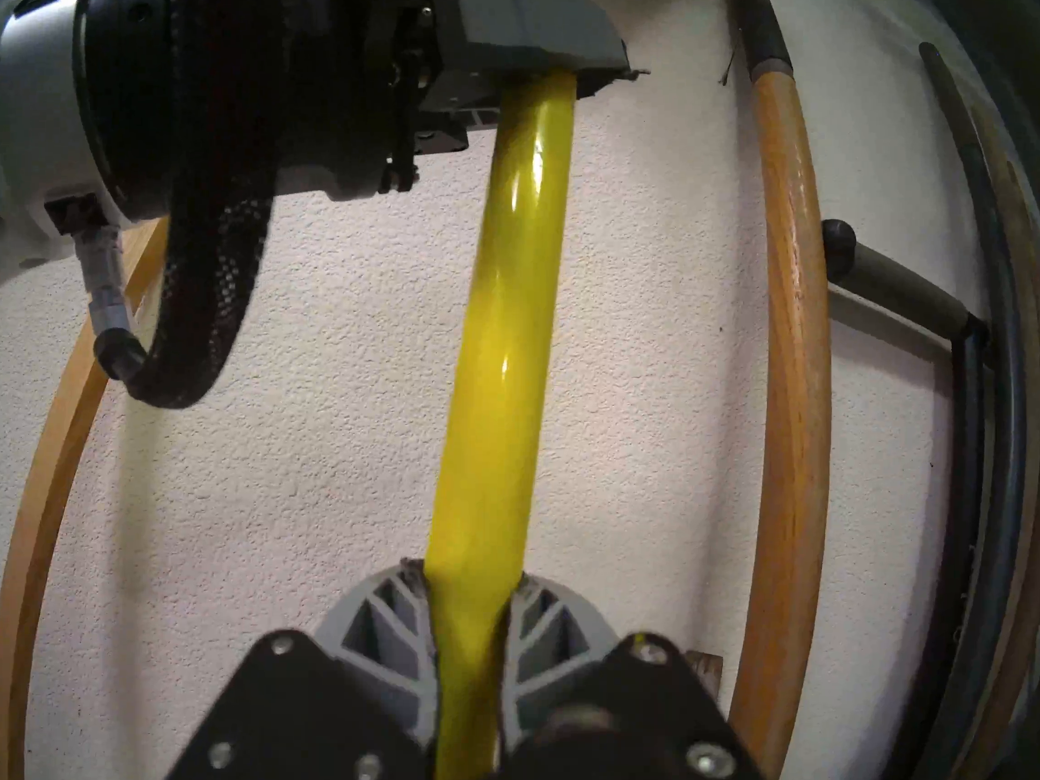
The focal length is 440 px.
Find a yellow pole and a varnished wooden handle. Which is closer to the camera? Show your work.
Yellow pole: pixel (474, 562), depth ≈ 10.5 cm
Varnished wooden handle: pixel (82, 383), depth ≈ 22.8 cm
Comparison: 10.5 < 22.8
Closer: yellow pole
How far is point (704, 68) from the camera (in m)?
0.311
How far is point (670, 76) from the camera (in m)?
0.308
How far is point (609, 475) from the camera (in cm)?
27.9
